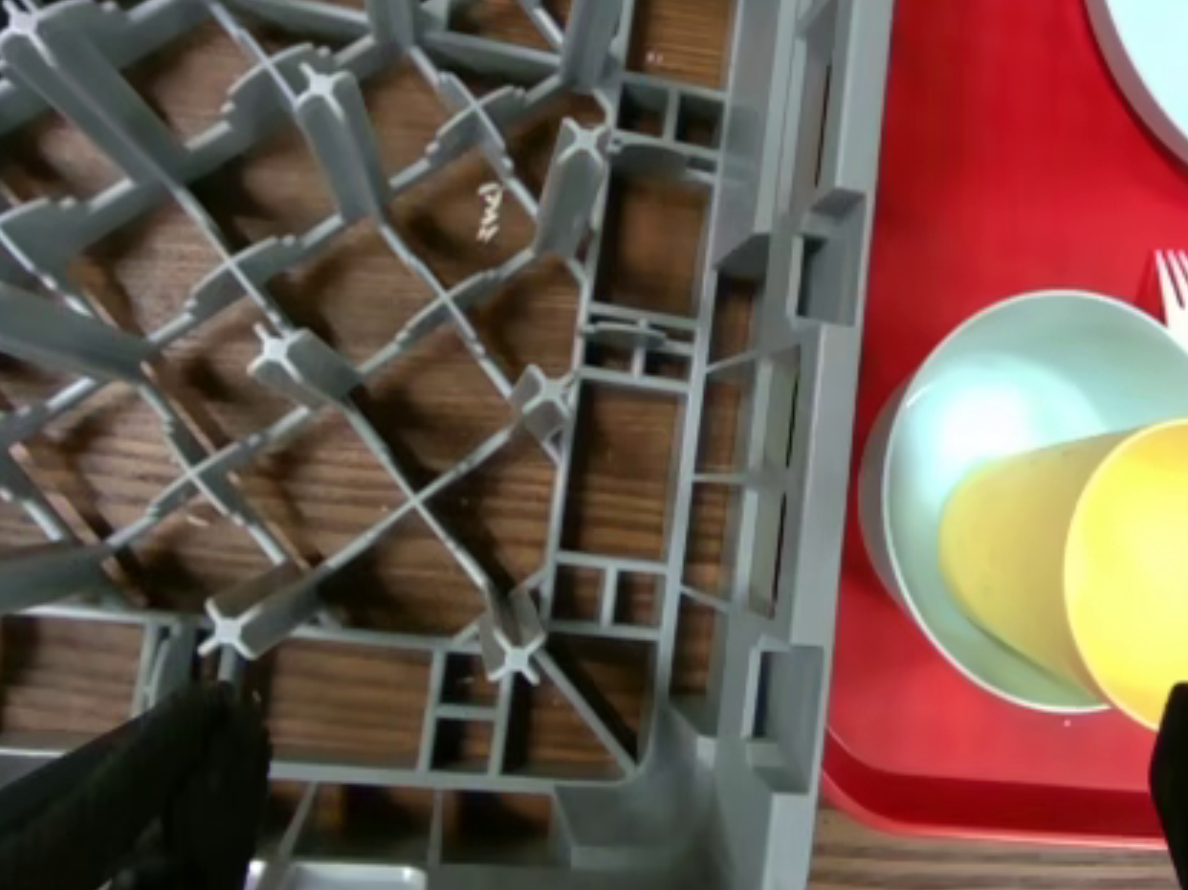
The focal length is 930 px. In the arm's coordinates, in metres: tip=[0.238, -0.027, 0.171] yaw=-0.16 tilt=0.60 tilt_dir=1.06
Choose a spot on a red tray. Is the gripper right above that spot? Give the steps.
Red tray: at (1037, 193)
Going straight down, the gripper lands at: (563, 582)
Error right in the picture ≈ 0.160 m
Error up in the picture ≈ 0.130 m
Picture right, in the arm's axes = (cos(yaw), sin(yaw)) = (cos(-0.16), sin(-0.16)) = (0.987, -0.159)
Picture up, in the arm's axes = (-sin(yaw), cos(yaw)) = (0.159, 0.987)
Move = error right × picture right + error up × picture up = 0.160 × (0.987, -0.159) + 0.130 × (0.159, 0.987) = (0.179, 0.103) m
New position = tip + move = (0.238, -0.027) + (0.179, 0.103) = (0.417, 0.076) m
Length of the move = √(0.179² + 0.103²) = 0.207 m
Lined up (within 0.02 m)? 0.207 ≥ 0.02, so no
